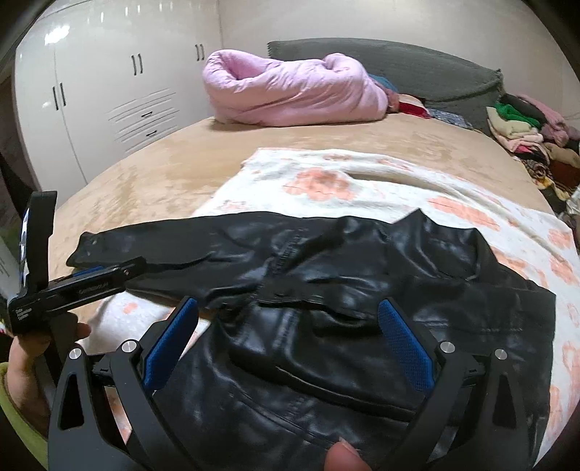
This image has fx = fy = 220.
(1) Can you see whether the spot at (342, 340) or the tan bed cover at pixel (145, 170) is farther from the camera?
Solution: the tan bed cover at pixel (145, 170)
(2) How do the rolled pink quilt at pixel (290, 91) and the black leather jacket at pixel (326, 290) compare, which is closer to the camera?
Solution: the black leather jacket
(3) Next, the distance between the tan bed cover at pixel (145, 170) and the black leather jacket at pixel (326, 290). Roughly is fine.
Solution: 765 mm
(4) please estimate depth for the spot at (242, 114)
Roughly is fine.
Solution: 902 mm
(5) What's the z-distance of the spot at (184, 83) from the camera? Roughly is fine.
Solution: 1766 mm
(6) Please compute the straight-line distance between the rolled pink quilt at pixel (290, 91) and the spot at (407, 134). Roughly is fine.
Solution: 525 mm
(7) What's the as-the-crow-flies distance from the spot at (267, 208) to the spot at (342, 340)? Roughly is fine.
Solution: 266 mm
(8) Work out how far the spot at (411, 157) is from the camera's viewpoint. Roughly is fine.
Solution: 583 mm
